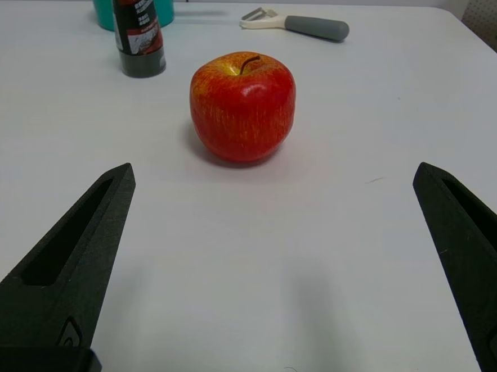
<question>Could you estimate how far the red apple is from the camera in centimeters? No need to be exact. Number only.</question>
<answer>24</answer>
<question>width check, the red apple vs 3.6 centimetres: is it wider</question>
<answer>yep</answer>
